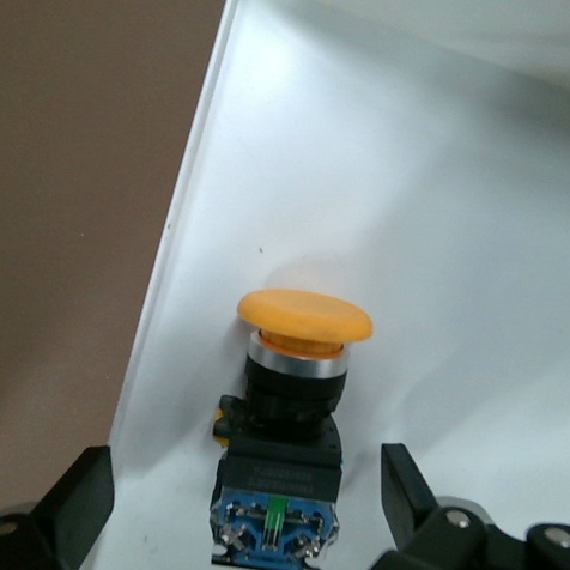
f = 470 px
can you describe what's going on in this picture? a push button switch with a mushroom-shaped orange-yellow top is lying in a white tray, with a black body and a clear blue section at its lower end. the black fingers of a gripper show at the bottom corners. a plain brown surface is visible on the left, outside the tray.
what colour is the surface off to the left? brown
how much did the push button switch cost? i can't tell its price from the photo.
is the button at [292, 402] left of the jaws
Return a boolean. false
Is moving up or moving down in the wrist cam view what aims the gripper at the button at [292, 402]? up
